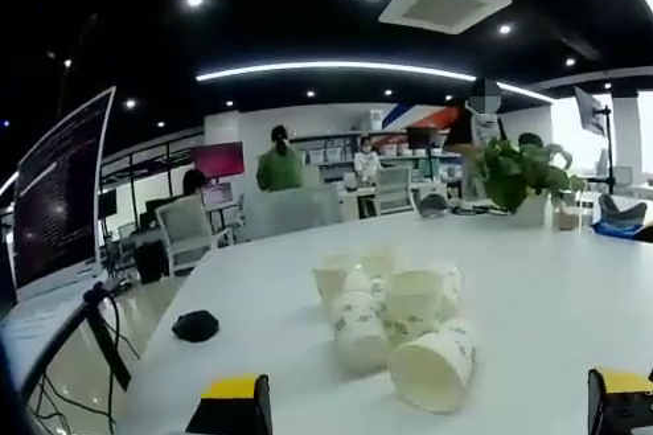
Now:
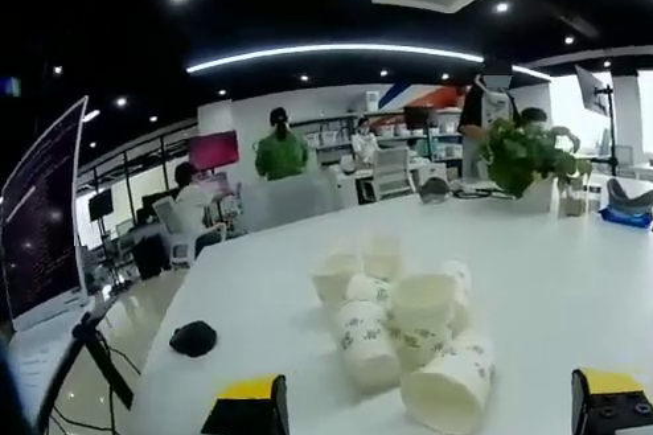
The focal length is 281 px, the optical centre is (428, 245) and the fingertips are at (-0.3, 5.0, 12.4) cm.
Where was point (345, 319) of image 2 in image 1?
[340, 305]
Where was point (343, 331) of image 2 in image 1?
[337, 316]
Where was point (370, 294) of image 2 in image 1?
[365, 286]
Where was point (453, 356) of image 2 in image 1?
[438, 336]
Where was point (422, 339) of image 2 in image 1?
[411, 324]
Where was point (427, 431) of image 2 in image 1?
[411, 408]
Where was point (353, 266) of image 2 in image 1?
[351, 264]
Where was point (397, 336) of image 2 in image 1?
[389, 326]
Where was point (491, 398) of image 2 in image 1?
[473, 379]
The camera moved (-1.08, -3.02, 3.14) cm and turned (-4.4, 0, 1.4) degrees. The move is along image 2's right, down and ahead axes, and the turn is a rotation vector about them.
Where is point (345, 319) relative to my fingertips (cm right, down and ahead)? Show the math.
Same point in image 1: (340, 305)
Lens distortion: small
Corrected for the turn = (340, 305) rotated by (4.4, 0, -1.4) degrees = (342, 285)
Parallax in y = 285 - 319 = -34 px
Pixels from centre = 285 - 245 = 40 px
Depth = (focal length * move down - pixels from centre * move ahead) / parallax = (281 * (-3.02) - 40 * 3.14) / (-34) = (-848.62 - 125.6) / (-34) = -974.22 / (-34) = 28.7 cm
Right of the camera ~ -9.0 cm
Down from the camera ~ 8.0 cm
Offset = (right, down, depth) - fingertips = (-9.0, 8.0, 28.7) - (-0.3, 5.0, 12.4) = (-8.7, 3.0, 16.3) cm
Would the fingertips close on that exact spot? no
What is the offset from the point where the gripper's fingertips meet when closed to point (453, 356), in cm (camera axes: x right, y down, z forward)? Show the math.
Same point in image 1: (438, 336)
Lens distortion: too large to triangulate
Depth ~ 21.8 cm
Right of the camera ~ 2.1 cm
Down from the camera ~ 9.1 cm
Offset = (right, down, depth) - fingertips = (2.1, 9.1, 21.8) - (-0.3, 5.0, 12.4) = (2.4, 4.1, 9.4) cm
Would the fingertips close on that exact spot? no
